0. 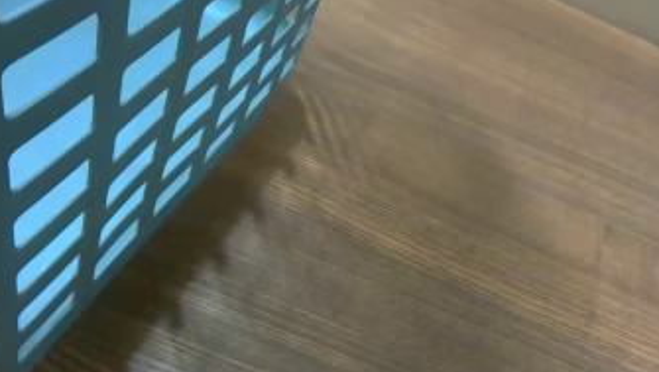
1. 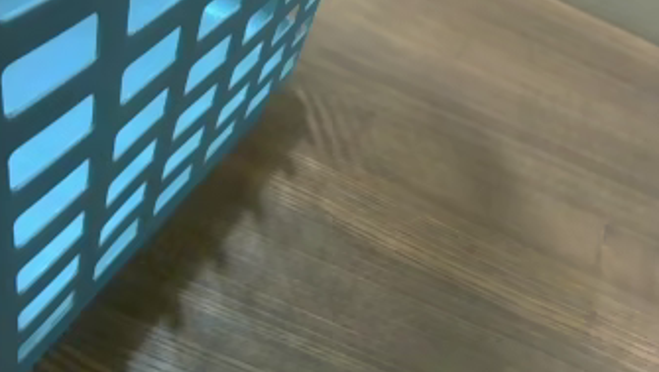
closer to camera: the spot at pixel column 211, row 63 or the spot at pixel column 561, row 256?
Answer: the spot at pixel column 211, row 63
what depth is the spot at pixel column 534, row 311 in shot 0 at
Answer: 13.2 inches
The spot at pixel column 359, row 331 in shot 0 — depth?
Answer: 11.9 inches
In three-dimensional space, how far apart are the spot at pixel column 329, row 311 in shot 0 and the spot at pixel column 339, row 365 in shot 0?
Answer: 1.1 inches
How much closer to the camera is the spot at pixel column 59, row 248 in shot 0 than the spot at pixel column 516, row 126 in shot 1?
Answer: 9.8 inches
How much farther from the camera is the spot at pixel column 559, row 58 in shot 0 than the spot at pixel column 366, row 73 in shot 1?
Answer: 3.1 inches
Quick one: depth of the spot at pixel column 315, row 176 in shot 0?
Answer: 14.4 inches
